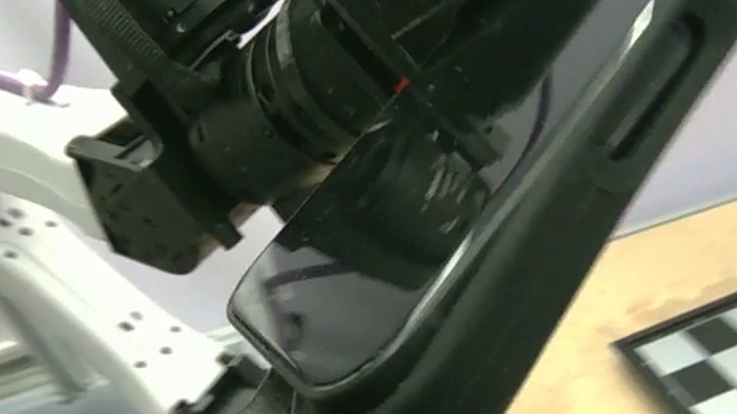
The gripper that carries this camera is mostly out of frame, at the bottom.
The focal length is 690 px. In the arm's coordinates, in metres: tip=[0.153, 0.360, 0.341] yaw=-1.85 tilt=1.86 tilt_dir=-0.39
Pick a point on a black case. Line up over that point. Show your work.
Black case: at (555, 273)
Going straight down, the gripper lands: below the picture
Offset right in the picture ≈ 0.042 m
Offset up in the picture ≈ -0.046 m, after correcting for the viewing angle (in raw pixels, the point is above the landing spot)
Picture right, in the arm's axes = (cos(yaw), sin(yaw)) = (cos(-1.85), sin(-1.85)) = (-0.276, -0.961)
Picture up, in the arm's axes = (-sin(yaw), cos(yaw)) = (0.961, -0.276)
Move = offset right · picture right + offset up · picture up = 0.042 · (-0.276, -0.961) + (-0.046) · (0.961, -0.276) = (-0.056, -0.028) m
Goal = tip + move = (0.153, 0.360) + (-0.056, -0.028) = (0.097, 0.332) m
Length of the move = √((-0.056)² + (-0.028)²) = 0.063 m
Already lined up (within 0.02 m)? 0.063 ≥ 0.02, so no
